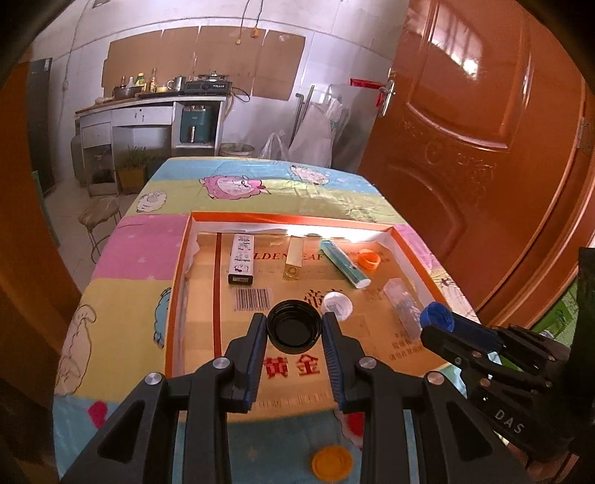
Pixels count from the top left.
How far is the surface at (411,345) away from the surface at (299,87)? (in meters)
2.094m
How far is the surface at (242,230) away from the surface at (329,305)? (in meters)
0.149m
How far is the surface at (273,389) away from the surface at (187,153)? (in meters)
1.701m
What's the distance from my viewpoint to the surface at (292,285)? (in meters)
0.241m
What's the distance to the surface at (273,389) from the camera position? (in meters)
0.161m
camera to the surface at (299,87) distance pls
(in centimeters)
156.9cm
